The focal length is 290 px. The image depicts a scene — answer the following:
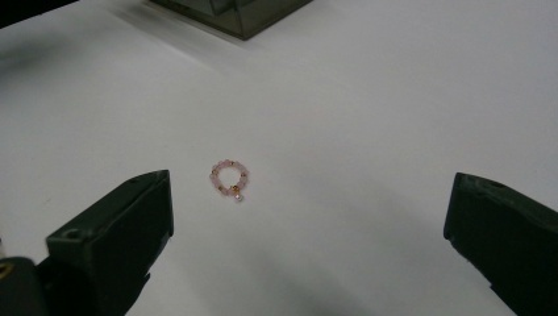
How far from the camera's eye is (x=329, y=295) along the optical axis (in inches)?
5.56

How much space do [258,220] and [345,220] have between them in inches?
2.02

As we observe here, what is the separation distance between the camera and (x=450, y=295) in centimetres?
13.4

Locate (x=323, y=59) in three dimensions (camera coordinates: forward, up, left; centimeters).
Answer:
(26.7, 9.1, -4.2)

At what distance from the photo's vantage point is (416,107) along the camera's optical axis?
0.212 m

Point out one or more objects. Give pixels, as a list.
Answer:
- bracelet (230, 178)

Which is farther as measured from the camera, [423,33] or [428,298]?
[423,33]

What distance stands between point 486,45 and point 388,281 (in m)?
0.228

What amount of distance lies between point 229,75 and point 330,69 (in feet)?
0.312

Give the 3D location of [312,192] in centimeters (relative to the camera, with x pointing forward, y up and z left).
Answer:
(18.0, -2.2, -2.1)

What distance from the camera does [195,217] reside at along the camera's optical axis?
0.590 ft

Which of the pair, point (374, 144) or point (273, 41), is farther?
point (273, 41)

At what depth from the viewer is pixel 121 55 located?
0.328 metres

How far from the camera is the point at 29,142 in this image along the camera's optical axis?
252mm

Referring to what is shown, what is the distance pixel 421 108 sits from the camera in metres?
0.211

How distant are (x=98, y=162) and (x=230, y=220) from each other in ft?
0.419

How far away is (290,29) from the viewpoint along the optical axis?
0.312 metres
